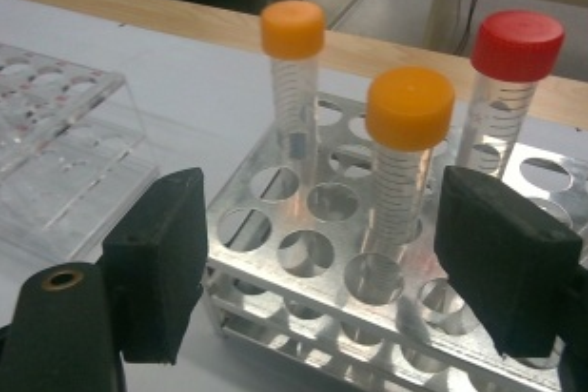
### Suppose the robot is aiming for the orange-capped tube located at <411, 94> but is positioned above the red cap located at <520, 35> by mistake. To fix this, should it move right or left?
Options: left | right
left

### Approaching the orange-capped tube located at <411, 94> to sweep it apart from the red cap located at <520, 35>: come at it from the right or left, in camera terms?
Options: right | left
right

